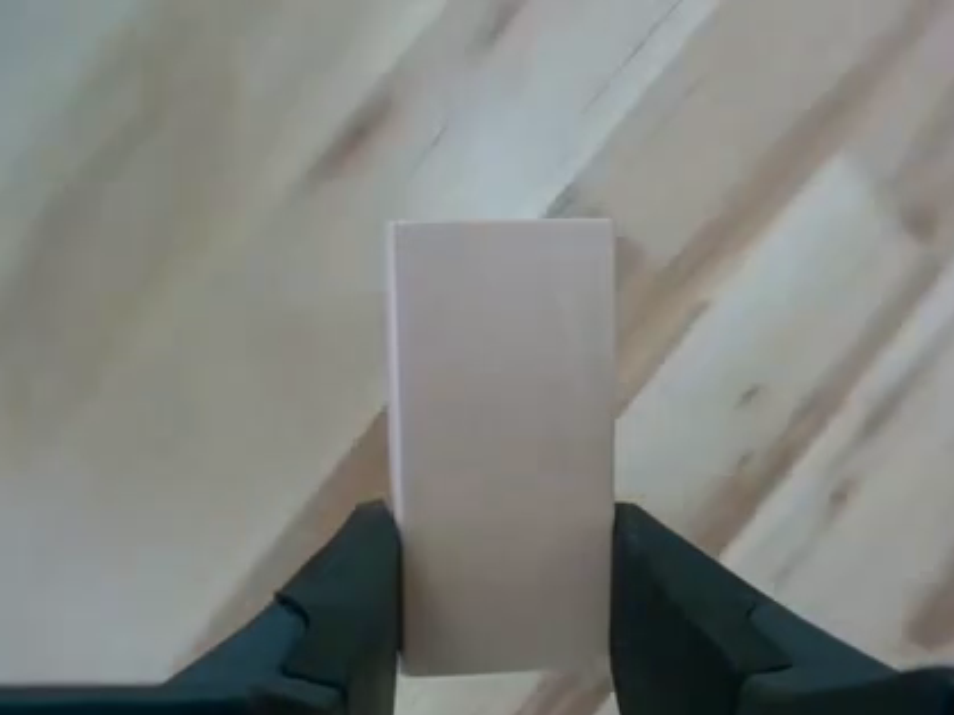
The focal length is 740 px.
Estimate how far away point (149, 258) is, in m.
0.144
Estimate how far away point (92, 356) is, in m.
0.144
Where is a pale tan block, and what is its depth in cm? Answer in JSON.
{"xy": [502, 411], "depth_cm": 9.9}
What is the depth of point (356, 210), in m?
0.150
